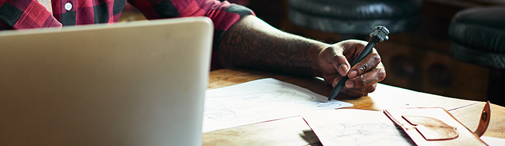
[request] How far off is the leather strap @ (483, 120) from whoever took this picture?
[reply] 74.5 centimeters, roughly.
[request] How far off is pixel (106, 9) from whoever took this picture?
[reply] 109.3 centimeters, roughly.
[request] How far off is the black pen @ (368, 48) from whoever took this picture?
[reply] 91.2 centimeters, roughly.
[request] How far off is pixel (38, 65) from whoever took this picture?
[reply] 55.6 centimeters, roughly.
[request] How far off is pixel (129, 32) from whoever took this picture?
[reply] 56.0 centimeters, roughly.
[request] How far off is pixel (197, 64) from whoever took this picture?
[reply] 58.9 centimeters, roughly.
